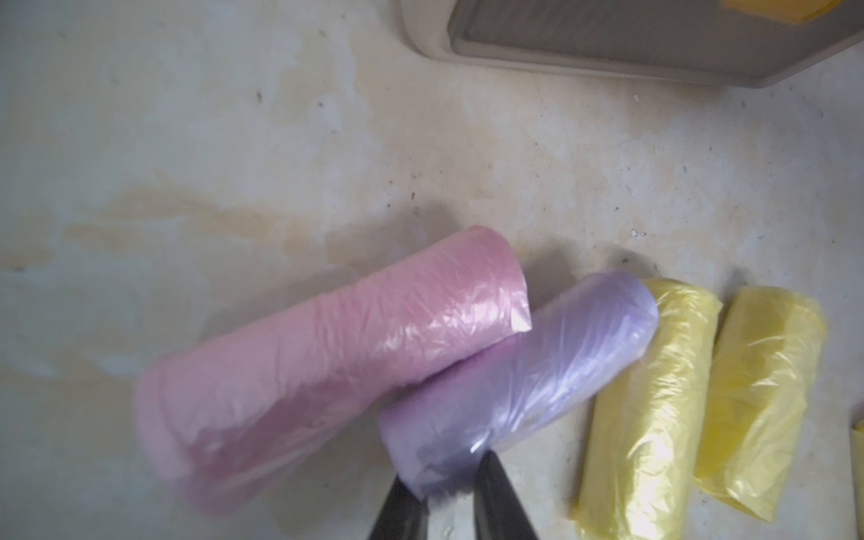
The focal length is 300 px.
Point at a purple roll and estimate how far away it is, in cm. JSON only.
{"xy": [537, 355], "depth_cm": 8.7}
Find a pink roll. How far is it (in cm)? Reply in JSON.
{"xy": [337, 346], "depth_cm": 7.7}
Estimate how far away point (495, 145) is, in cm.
12.1
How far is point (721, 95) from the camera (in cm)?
17.0
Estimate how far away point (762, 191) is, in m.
0.182
